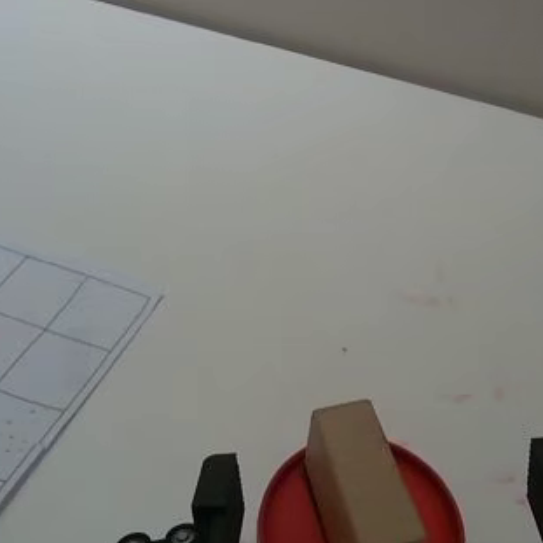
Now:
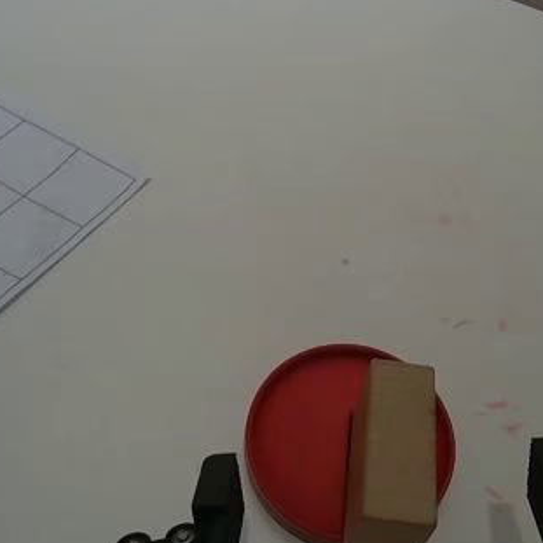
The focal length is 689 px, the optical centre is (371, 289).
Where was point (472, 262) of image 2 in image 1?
[463, 341]
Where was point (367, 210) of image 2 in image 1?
[358, 300]
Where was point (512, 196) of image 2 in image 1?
[491, 275]
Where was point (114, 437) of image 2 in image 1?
out of view
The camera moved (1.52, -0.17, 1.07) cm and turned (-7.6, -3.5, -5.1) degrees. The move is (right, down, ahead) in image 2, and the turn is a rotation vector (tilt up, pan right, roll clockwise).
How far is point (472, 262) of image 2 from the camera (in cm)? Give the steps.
Same point in image 1: (463, 341)
Lens distortion: small
With the camera's turn undone = (463, 341) rotated by (7.6, 3.5, 5.1) degrees = (505, 260)
Parallax in x = 505 - 472 = 33 px
Pixels from centre = 505 - 371 = 134 px
Depth = (focal length * move right - pixels from centre * move ahead) / parallax = (689 * 1.52 - 134 * 1.07) / 33 = (1047.28 - 143.38) / 33 = 903.9 / 33 = 27.4 cm
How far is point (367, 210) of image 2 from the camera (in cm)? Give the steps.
Same point in image 1: (358, 300)
Lens distortion: small
With the camera's turn undone = (358, 300) rotated by (7.6, 3.5, 5.1) degrees = (403, 209)
Parallax in x = 403 - 367 = 36 px
Pixels from centre = 403 - 371 = 32 px
Depth = (focal length * move right - pixels from centre * move ahead) / parallax = (689 * 1.52 - 32 * 1.07) / 36 = (1047.28 - 34.24) / 36 = 1013.04 / 36 = 28.1 cm
